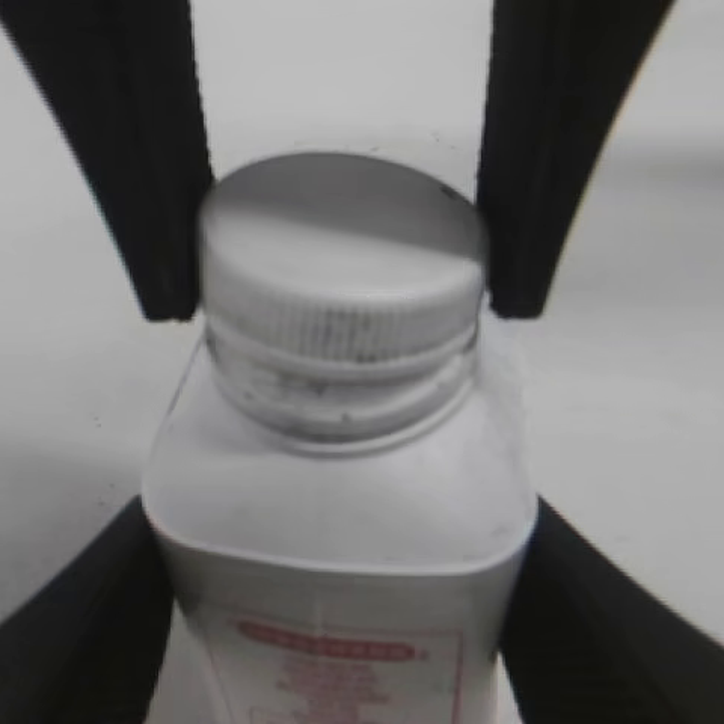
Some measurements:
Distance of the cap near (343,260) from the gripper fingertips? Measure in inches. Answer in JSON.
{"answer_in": 2.3}
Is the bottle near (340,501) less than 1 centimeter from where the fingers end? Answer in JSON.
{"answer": false}
